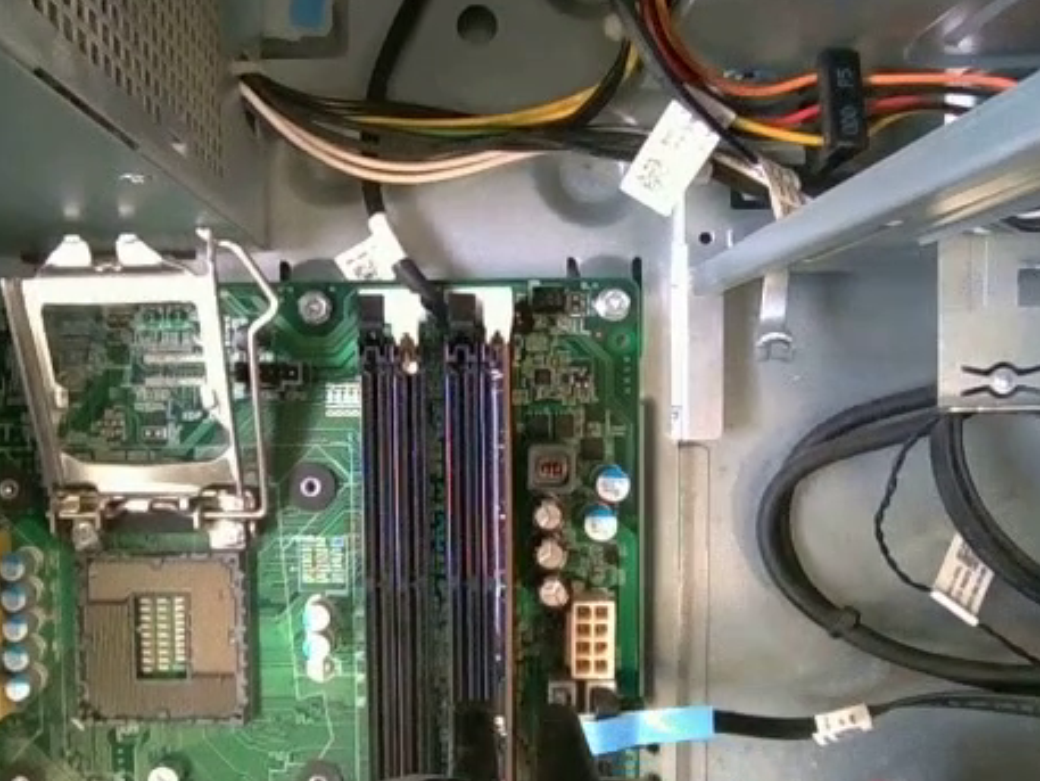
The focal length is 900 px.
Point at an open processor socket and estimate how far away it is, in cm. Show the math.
Pixel: (160, 622)
Edge pixels: (80, 637), (244, 637)
Size in pixels = 244 − 80 = 164 px
Actual size ≈ 4.1 cm
Depth = focal length × actual size / size in pixels = 900 × 4.1 / 164 = 22.5 cm
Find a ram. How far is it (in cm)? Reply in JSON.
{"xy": [508, 581], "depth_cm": 20.8}
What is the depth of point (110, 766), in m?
0.226
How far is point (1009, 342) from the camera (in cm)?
17.6
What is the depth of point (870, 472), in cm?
23.6
